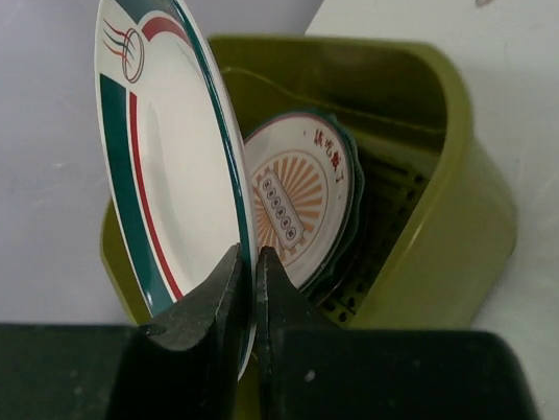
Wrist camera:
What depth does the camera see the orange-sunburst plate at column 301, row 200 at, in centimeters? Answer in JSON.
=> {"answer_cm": 35.7}
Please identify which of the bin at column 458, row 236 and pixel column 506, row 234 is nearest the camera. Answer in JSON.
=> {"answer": "bin at column 458, row 236"}
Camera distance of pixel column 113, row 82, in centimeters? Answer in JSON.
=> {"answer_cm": 25.4}
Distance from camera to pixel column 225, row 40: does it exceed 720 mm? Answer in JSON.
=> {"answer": false}
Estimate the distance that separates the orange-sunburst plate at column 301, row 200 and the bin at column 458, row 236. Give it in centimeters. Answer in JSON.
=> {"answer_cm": 16.0}
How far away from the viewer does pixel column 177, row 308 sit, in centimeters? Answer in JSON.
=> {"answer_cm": 8.8}
